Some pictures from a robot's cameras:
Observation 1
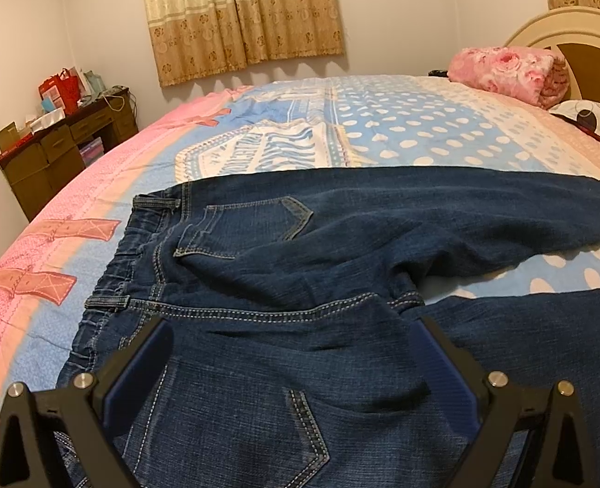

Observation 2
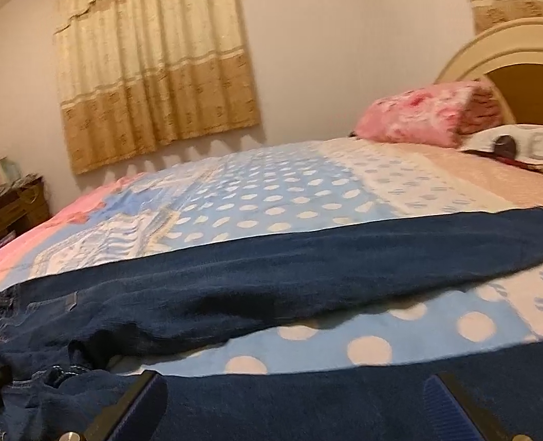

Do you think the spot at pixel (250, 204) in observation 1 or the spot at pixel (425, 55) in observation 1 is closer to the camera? the spot at pixel (250, 204) in observation 1
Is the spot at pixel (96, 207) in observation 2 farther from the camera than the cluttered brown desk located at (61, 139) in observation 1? no
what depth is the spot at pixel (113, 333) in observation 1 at 200 millimetres
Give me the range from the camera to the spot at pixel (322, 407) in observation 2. 159 millimetres
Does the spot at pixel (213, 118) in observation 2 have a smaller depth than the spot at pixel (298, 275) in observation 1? no
